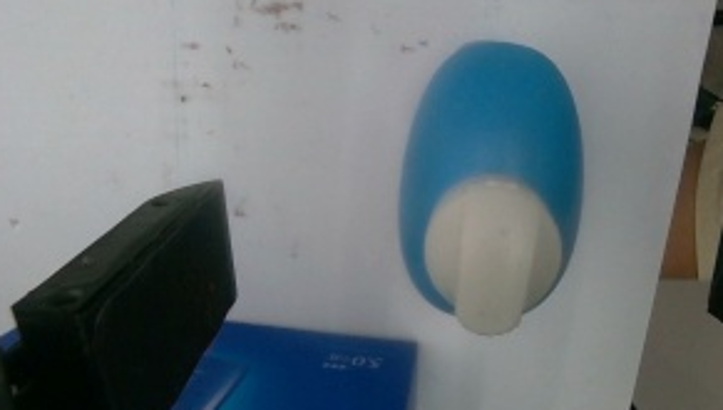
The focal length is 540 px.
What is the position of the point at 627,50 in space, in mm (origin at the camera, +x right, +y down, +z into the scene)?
(154, -89, 293)

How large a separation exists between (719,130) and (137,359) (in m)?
0.500

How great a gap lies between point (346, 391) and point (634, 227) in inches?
7.71

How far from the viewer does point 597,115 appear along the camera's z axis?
0.999ft

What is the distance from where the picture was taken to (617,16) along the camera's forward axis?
0.288 m

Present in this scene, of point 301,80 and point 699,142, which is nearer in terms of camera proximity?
point 301,80

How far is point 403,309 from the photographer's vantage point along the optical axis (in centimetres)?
34.8

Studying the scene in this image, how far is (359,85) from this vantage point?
0.318 metres

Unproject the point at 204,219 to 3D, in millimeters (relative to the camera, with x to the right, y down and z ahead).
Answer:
(-26, 2, 92)

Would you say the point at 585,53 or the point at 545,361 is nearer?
the point at 585,53

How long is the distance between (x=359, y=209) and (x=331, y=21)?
4.49 inches

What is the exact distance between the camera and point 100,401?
2.64 inches

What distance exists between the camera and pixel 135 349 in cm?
7.3

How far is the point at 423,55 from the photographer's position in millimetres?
310

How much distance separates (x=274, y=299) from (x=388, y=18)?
190 millimetres

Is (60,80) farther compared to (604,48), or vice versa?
(60,80)

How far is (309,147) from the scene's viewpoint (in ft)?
1.078
